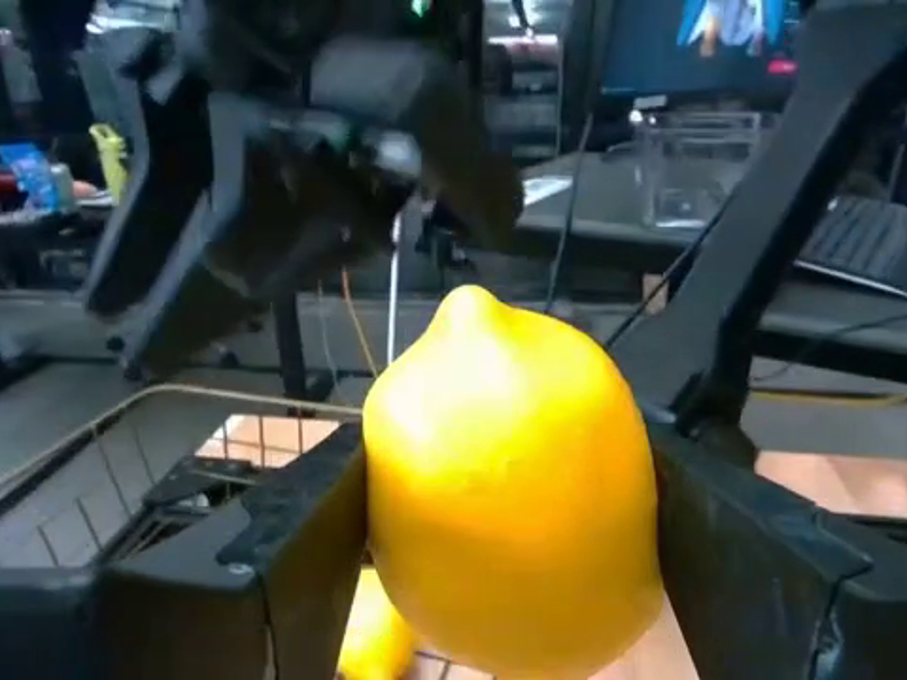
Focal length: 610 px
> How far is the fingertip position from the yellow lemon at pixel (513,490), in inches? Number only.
1.0
